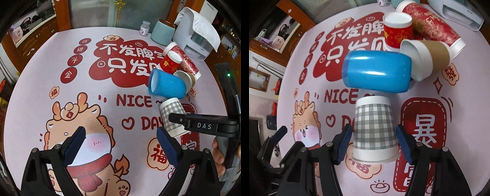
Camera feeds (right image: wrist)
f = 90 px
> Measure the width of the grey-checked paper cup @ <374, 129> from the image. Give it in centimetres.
5.5 centimetres
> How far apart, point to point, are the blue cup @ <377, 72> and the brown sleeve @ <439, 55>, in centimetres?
10.2 centimetres
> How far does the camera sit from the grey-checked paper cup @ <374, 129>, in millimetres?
106 millimetres
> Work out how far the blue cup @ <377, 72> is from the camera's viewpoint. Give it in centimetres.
12.2 centimetres
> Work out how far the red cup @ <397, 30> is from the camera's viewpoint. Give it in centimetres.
11.7 centimetres
